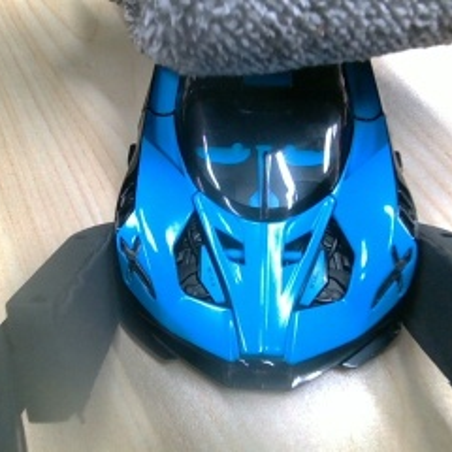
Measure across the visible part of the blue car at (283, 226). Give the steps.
Physical size ≈ 5.8 cm
Edges: (117, 229), (414, 224)
Size in the image = √((414 - 117)² + (229 - 224)²) = 297 px
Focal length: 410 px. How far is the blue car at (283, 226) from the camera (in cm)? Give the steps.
Distance from the camera = focal length · physical size / size in the image = 410 · 5.8 / 297 = 8.0 cm
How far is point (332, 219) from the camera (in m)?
0.078
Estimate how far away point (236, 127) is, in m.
0.083
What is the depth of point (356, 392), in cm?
9.3
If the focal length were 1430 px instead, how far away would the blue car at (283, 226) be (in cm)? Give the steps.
Distance from the camera = focal length · physical size / size in the image = 1430 · 5.8 / 297 = 27.9 cm
